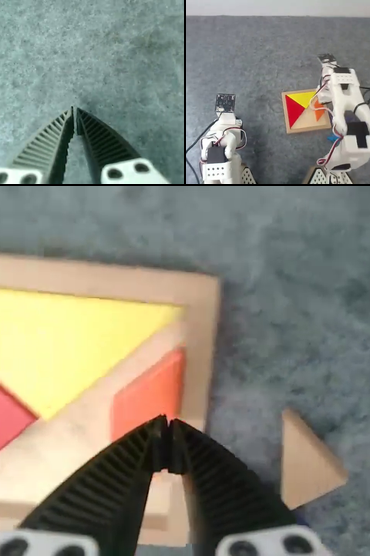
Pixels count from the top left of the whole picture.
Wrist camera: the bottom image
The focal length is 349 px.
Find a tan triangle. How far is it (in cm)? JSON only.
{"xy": [308, 460], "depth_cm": 13.4}
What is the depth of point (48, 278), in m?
0.113
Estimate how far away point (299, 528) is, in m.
0.076
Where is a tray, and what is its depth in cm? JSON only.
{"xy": [206, 340], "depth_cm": 12.0}
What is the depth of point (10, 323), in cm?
11.7
